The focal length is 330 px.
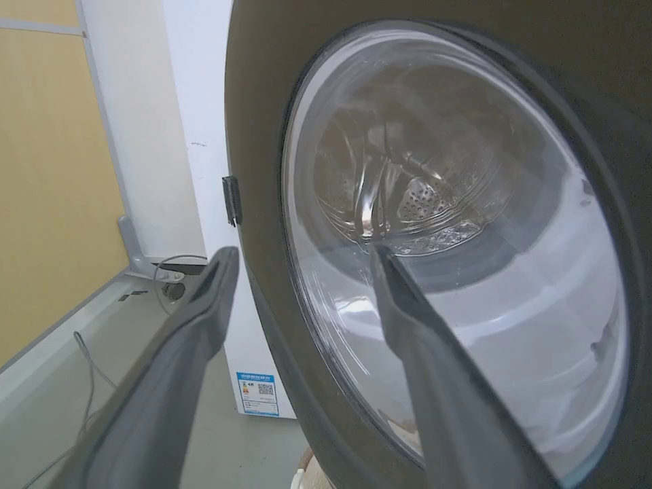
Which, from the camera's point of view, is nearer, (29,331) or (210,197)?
(210,197)

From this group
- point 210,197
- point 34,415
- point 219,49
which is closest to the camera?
point 219,49

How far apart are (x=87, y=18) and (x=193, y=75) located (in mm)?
758

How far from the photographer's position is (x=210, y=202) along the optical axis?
1.419 feet

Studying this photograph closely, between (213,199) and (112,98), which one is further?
(112,98)

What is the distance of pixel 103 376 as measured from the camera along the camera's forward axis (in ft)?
2.472

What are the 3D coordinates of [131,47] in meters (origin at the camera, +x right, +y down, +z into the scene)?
(-0.519, -0.524, 0.826)

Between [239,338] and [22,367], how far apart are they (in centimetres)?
62.7

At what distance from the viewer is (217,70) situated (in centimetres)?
36.0

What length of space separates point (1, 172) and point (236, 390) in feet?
2.224

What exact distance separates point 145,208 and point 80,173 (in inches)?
8.66

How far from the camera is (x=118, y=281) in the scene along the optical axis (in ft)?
3.376

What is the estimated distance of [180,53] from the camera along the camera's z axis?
356 mm

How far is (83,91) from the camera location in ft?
2.693

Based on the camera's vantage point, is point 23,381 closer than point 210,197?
No

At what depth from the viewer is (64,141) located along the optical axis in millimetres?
786

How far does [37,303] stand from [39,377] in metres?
0.180

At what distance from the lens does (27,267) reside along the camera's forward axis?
72.6 centimetres

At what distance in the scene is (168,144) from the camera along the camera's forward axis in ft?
3.063

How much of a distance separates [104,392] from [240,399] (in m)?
0.358

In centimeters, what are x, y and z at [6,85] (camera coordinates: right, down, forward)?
(-68.3, -34.1, 63.6)

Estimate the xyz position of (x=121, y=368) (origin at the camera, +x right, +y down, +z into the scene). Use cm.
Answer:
(-49.5, 30.1, 77.5)

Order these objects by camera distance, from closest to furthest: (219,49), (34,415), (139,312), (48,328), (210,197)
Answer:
(219,49)
(210,197)
(34,415)
(48,328)
(139,312)
